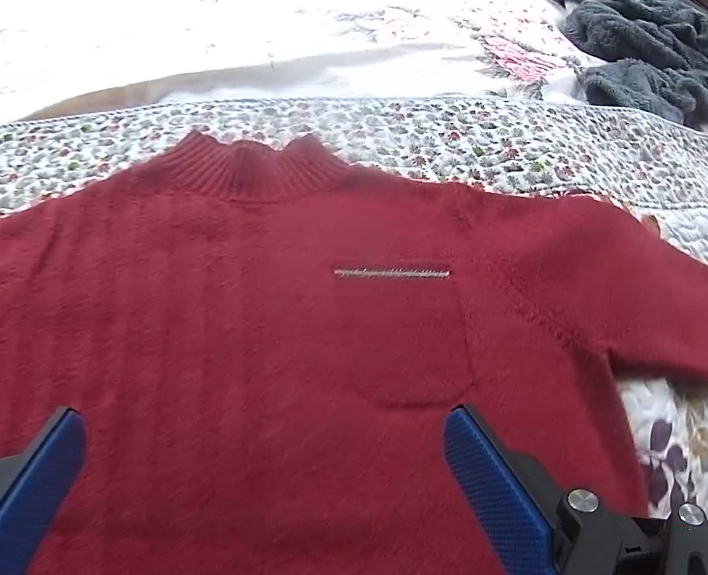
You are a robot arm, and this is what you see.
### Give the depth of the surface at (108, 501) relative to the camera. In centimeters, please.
about 18.5 centimetres

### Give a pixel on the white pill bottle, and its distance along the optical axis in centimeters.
I can't tell, because I don't see any white pill bottle.

